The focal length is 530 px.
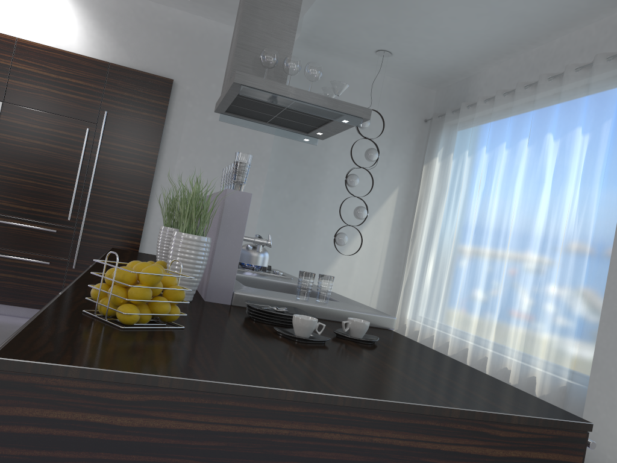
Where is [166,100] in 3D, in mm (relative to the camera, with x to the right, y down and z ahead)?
(-1385, -1279, 5217)

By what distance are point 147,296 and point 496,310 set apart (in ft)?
14.2

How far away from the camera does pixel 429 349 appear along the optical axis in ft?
6.38

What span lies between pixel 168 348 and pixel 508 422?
0.77 meters

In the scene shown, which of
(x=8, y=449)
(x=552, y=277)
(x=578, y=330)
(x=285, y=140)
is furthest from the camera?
(x=285, y=140)

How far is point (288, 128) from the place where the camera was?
4.26 metres

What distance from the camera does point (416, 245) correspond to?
6673mm

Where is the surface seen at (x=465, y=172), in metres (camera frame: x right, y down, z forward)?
(1.73, -0.65, 5.88)

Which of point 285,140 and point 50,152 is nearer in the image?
point 50,152

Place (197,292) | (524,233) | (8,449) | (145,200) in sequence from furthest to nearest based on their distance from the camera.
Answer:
(145,200)
(524,233)
(197,292)
(8,449)

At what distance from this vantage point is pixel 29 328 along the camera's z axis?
1122mm

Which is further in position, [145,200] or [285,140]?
[285,140]

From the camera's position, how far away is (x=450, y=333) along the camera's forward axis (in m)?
5.66

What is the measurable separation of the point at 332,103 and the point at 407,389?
2.47 metres

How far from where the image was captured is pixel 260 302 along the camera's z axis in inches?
84.0

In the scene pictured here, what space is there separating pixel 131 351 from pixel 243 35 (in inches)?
113

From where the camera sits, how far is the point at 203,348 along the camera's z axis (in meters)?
1.26

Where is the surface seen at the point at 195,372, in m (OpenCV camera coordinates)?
(-0.22, 0.27, 1.03)

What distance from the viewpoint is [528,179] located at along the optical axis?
16.0ft

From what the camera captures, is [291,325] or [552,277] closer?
[291,325]

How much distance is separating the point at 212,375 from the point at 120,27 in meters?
4.94

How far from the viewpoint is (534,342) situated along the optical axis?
4.47 metres

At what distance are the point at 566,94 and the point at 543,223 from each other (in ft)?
3.72
